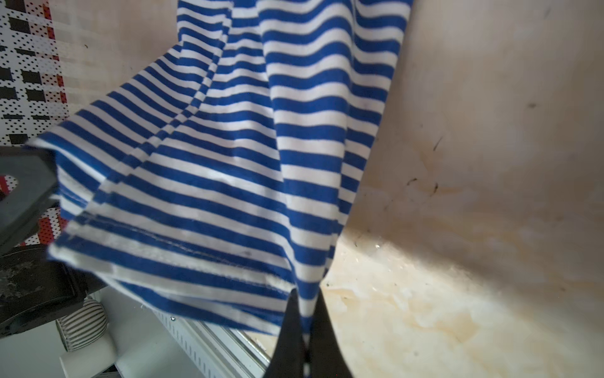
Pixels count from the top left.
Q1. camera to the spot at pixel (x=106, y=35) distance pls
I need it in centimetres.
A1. 26.6

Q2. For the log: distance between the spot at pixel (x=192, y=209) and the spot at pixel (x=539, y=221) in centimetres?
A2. 15.0

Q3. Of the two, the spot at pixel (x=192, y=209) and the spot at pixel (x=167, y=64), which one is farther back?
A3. spot at pixel (x=167, y=64)

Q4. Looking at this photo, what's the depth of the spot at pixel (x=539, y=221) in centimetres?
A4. 8.7

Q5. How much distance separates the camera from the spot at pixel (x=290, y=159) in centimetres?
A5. 8.6

